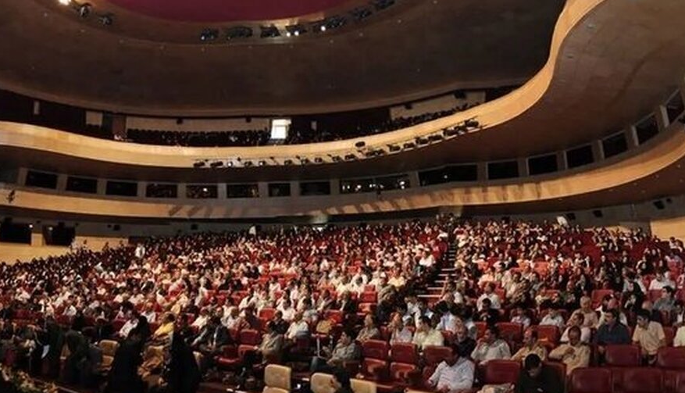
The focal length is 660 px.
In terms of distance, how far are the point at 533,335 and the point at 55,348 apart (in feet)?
26.0

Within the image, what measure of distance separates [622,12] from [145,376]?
405 inches

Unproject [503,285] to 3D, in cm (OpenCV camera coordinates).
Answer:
(311, 172, 1275)

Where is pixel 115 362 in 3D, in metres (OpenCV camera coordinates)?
(-2.88, 2.12, 8.70)

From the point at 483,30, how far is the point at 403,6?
3466mm

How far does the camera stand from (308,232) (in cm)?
2723

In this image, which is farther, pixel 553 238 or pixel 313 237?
pixel 313 237

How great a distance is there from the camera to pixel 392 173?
30.9 m

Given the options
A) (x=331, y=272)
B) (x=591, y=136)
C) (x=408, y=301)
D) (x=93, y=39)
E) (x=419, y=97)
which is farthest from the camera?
(x=419, y=97)

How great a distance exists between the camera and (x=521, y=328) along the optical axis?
9.18 metres

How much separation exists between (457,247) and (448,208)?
32.1ft

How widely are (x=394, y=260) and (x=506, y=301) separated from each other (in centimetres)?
494

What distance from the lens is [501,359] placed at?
7.52m

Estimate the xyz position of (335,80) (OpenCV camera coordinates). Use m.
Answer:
(-0.32, -5.49, 31.51)

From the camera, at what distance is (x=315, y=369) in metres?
8.54

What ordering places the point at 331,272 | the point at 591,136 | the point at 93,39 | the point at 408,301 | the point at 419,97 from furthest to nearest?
the point at 419,97 > the point at 93,39 > the point at 591,136 > the point at 331,272 > the point at 408,301

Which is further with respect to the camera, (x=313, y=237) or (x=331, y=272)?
(x=313, y=237)

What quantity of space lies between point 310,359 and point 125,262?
1644cm

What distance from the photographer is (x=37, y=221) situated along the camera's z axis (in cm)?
3024

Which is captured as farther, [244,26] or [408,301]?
[244,26]

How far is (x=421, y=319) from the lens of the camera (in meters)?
9.55

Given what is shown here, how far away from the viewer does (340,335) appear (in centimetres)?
1037

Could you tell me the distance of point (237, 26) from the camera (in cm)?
2536
